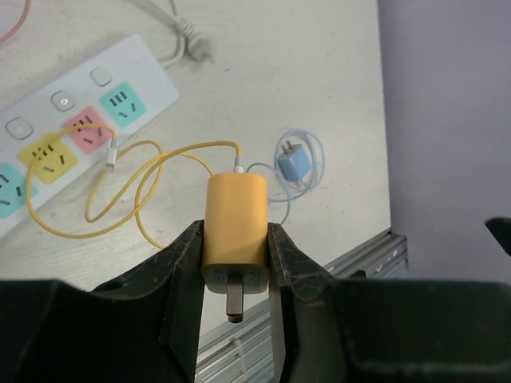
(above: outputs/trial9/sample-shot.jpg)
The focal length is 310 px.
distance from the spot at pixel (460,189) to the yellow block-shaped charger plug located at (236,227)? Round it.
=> 69 centimetres
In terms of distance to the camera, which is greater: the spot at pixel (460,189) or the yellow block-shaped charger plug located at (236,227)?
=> The spot at pixel (460,189)
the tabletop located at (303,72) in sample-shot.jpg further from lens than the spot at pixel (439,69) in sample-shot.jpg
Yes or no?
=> No
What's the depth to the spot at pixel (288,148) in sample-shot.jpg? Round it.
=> 49 centimetres
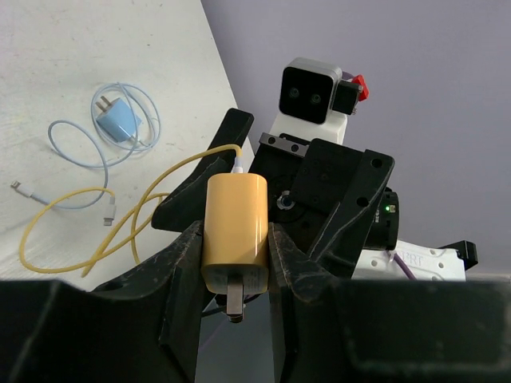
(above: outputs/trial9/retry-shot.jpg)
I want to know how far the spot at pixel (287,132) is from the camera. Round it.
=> 26 centimetres
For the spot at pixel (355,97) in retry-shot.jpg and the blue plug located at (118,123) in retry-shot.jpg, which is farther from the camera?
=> The blue plug located at (118,123) in retry-shot.jpg
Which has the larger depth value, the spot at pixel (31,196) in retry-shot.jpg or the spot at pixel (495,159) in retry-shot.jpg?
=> The spot at pixel (495,159) in retry-shot.jpg
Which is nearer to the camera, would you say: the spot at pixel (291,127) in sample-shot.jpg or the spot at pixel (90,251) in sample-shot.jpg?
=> The spot at pixel (90,251) in sample-shot.jpg
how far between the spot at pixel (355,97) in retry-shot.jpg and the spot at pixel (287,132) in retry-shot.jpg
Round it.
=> 6 centimetres
